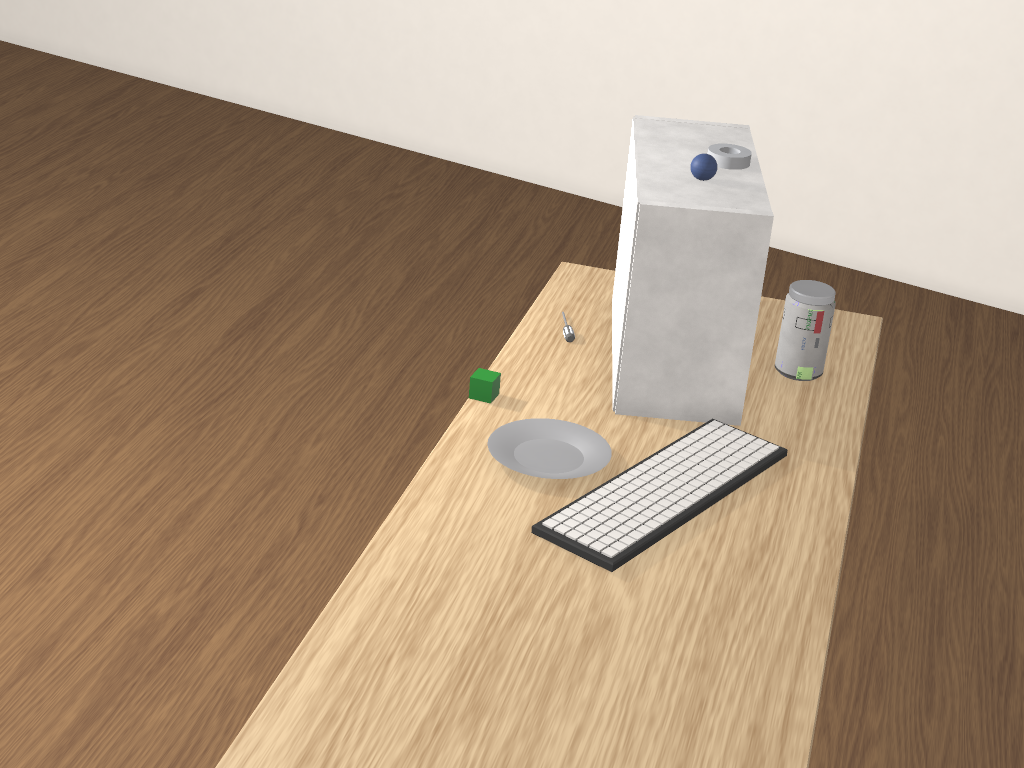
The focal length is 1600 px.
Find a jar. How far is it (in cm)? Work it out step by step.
Position in the image: (805, 330)
Endpoints: (797, 380), (813, 281)
Size in the image = √((813 - 797)² + (380 - 281)²) = 100 px
Physical size ≈ 15.8 cm
Distance from the camera = focal length × physical size / size in the image = 1600 × 15.8 / 100 = 252.8 cm
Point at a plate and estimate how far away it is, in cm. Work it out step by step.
Position in the image: (549, 448)
Endpoints: (488, 443), (611, 454)
Size in the image = √((611 - 488)² + (454 - 443)²) = 123 px
Physical size ≈ 17.3 cm
Distance from the camera = focal length × physical size / size in the image = 1600 × 17.3 / 123 = 225.0 cm
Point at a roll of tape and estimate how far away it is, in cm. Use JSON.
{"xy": [730, 156], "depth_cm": 241.9}
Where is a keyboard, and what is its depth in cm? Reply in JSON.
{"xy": [658, 494], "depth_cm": 216.4}
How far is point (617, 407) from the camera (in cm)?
239.8
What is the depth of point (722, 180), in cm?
237.5
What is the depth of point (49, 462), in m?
3.467
